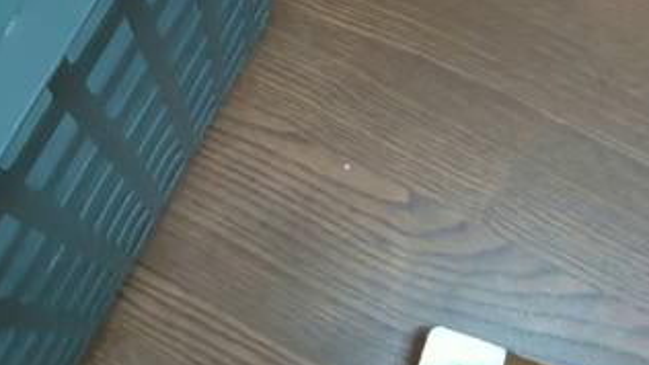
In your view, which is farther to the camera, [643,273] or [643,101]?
[643,101]

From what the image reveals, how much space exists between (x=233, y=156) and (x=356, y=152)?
0.259ft

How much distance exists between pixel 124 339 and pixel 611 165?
1.066ft

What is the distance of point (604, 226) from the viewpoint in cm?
41.9

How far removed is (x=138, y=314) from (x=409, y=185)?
0.186 metres

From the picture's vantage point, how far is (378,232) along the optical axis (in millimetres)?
417

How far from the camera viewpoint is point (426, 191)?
42.5 cm

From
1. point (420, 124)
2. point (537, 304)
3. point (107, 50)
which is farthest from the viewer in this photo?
point (420, 124)

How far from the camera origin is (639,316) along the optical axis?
1.324 feet

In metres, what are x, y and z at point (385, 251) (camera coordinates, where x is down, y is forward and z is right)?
(0.043, 0.413, 0.038)

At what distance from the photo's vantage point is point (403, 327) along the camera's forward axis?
40.0cm

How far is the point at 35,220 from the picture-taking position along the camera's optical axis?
0.779 ft

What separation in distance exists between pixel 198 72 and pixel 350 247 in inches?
5.79

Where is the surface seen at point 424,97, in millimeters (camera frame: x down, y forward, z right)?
(-55, 443, 65)

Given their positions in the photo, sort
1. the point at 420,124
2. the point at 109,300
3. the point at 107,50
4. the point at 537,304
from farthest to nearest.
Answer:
1. the point at 420,124
2. the point at 537,304
3. the point at 109,300
4. the point at 107,50

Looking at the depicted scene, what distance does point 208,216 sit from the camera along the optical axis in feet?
1.373

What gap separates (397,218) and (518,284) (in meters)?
0.085

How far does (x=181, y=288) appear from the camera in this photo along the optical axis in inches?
15.97

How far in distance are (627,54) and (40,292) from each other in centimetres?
39.0

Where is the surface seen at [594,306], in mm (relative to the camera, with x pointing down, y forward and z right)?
(77, 405, 166)

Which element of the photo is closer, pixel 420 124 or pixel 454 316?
pixel 454 316

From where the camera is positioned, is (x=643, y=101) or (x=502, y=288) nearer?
(x=502, y=288)

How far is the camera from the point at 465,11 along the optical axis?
0.461 m
